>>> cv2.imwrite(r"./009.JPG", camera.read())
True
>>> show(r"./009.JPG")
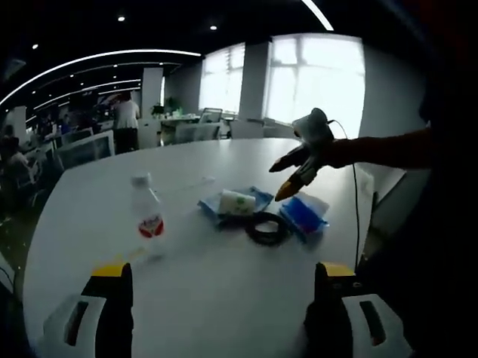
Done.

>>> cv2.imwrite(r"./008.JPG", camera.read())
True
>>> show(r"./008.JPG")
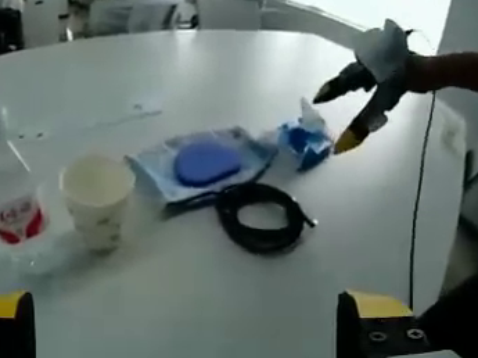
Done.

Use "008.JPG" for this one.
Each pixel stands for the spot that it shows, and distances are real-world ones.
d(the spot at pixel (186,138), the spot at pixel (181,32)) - 66.7 centimeters
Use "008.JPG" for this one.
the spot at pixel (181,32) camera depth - 92.1 centimeters
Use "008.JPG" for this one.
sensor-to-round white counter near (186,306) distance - 26.7 centimeters
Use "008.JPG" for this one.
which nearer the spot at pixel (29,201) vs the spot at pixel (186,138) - the spot at pixel (29,201)
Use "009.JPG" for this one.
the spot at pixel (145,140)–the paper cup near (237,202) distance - 275.8 centimeters
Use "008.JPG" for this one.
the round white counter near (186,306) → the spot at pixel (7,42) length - 278.3 centimeters
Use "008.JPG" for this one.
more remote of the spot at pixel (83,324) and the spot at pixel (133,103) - the spot at pixel (133,103)
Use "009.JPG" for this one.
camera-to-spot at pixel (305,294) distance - 22.6 centimeters
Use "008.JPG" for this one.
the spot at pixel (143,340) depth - 23.1 centimeters
